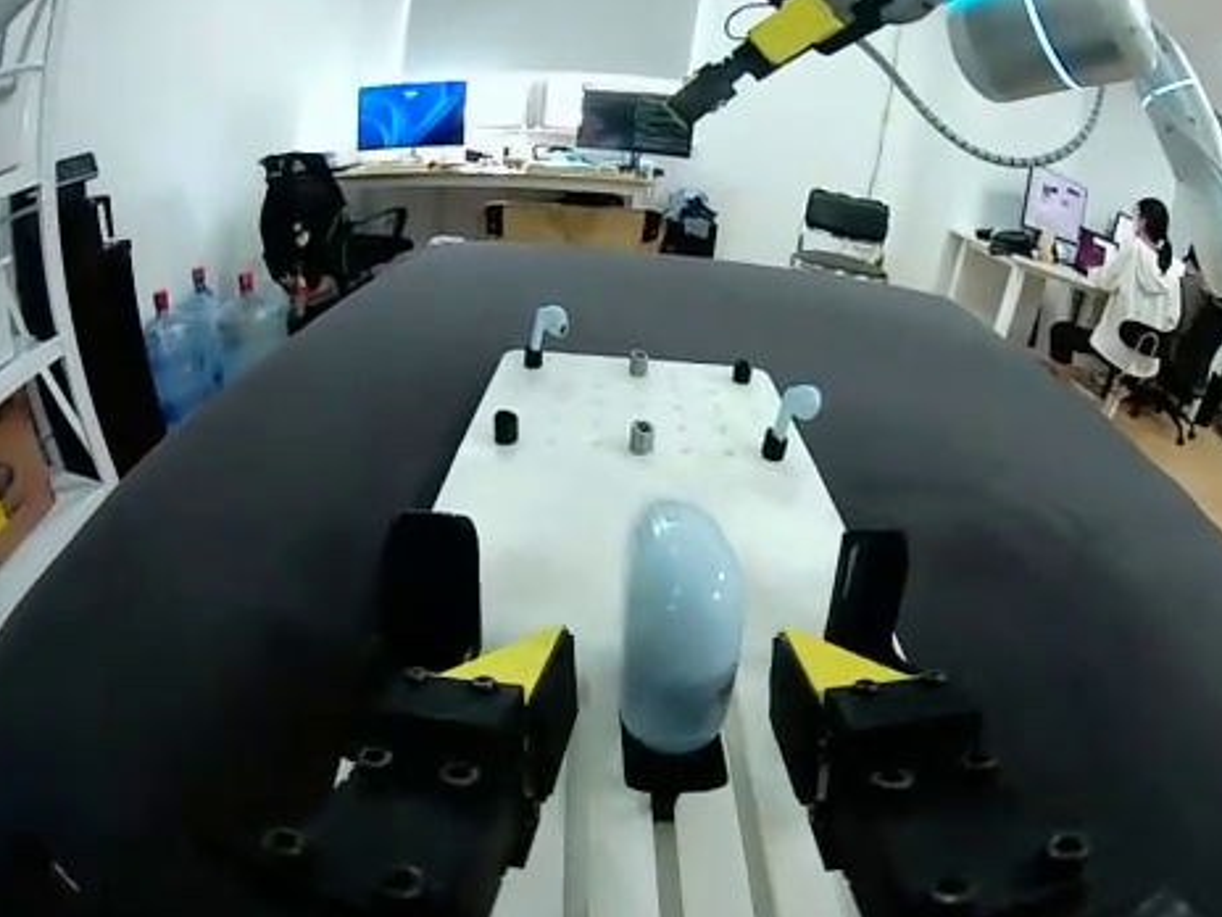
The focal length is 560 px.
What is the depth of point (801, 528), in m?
0.21
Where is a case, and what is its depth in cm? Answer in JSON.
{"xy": [678, 620], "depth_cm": 9.5}
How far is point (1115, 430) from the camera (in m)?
0.36
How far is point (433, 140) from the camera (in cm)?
216.3
